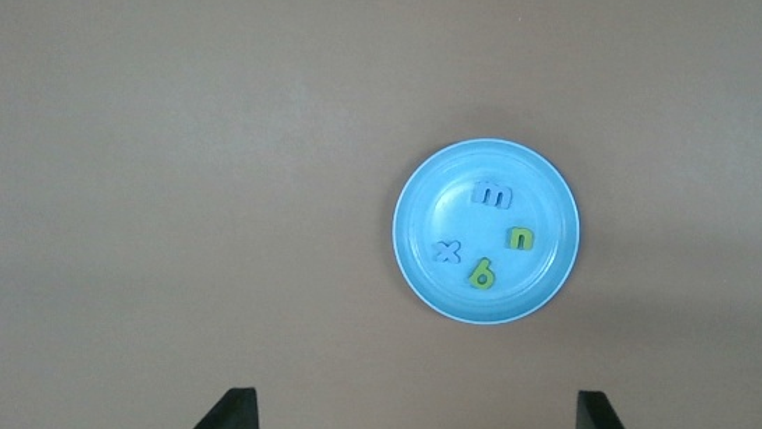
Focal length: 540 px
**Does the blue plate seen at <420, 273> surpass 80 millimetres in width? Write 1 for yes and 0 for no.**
1

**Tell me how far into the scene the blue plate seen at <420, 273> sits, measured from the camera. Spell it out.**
Five hundred ninety-seven millimetres

